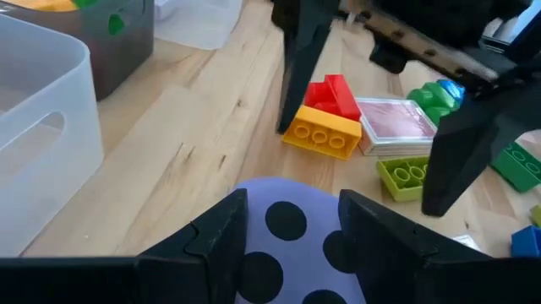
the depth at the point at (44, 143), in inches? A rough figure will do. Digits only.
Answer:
8
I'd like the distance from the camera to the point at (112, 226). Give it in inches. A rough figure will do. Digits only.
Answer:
7
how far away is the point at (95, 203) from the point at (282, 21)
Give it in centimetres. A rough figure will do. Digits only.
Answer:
17
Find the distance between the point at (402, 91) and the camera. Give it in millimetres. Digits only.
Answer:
353
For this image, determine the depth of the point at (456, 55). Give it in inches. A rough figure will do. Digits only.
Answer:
6
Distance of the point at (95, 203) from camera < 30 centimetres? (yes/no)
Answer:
yes
